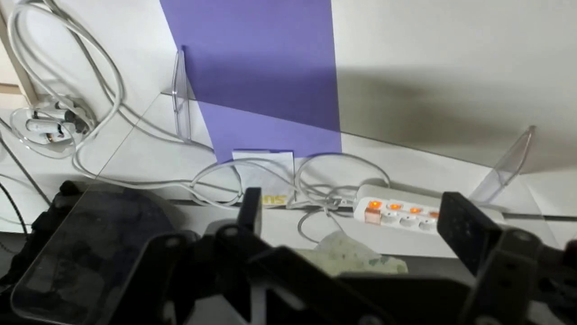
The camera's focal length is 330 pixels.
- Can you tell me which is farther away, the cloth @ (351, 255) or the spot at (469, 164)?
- the spot at (469, 164)
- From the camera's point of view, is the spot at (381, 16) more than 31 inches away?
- no
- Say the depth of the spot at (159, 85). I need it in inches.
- around 24 inches
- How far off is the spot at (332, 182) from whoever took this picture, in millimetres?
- around 707 millimetres
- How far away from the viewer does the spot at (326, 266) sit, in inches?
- around 15 inches
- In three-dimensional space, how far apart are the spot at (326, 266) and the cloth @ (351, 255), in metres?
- around 0.04 metres
